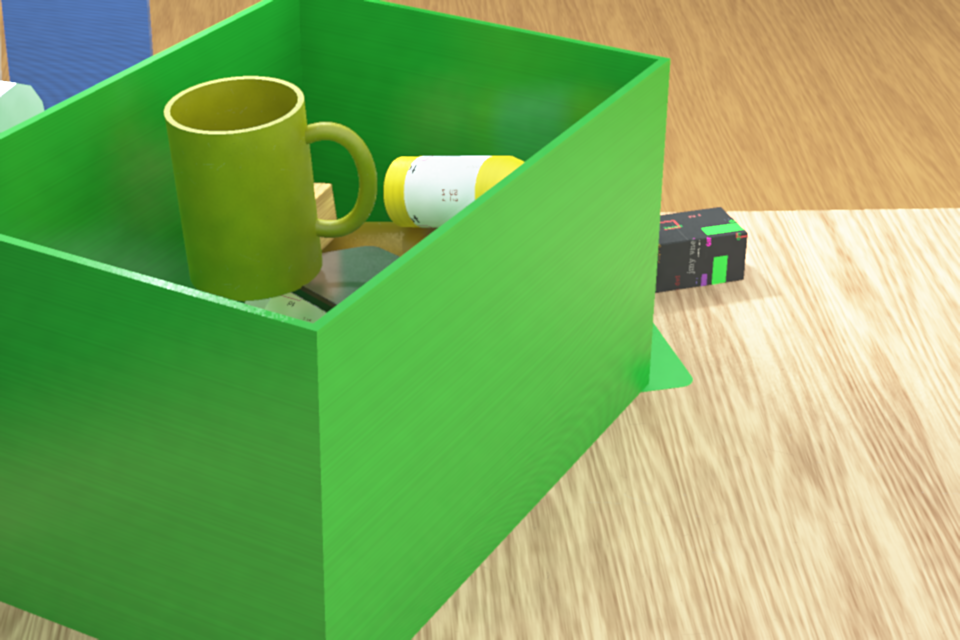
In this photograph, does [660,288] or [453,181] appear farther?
[660,288]

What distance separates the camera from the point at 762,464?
1144mm

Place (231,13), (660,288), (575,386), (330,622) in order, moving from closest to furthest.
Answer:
(330,622), (575,386), (660,288), (231,13)

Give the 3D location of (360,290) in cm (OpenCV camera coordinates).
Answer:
(-5.3, -1.3, 85.9)

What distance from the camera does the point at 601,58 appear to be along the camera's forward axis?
113.7 cm

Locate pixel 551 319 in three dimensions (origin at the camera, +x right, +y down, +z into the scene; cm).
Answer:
(3.9, 0.0, 105.6)

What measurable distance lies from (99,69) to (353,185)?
6.836 feet

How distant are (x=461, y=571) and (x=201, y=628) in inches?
6.04

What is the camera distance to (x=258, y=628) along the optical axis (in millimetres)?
925

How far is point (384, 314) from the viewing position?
878 millimetres

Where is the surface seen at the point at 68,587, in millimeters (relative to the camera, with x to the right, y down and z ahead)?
(-210, 137, 983)

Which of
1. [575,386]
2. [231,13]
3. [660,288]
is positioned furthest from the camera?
[231,13]

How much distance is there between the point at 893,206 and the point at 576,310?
229.9 centimetres

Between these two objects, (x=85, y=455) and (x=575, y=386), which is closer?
(x=85, y=455)

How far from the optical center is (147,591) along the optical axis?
0.954m

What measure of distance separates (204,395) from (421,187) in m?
0.306

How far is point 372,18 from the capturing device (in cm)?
120.4

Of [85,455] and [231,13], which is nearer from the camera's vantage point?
[85,455]

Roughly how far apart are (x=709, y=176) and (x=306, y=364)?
2.602 metres

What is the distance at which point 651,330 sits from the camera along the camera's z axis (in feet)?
3.954

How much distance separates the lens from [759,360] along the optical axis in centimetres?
125.4

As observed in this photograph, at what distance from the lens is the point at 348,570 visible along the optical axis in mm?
909

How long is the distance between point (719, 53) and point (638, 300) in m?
2.823
